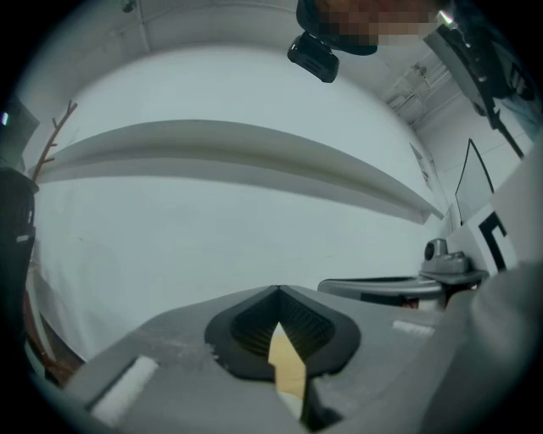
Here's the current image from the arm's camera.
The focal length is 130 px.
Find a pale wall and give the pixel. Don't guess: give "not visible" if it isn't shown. (x=212, y=247)
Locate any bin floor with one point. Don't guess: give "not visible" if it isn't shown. not visible
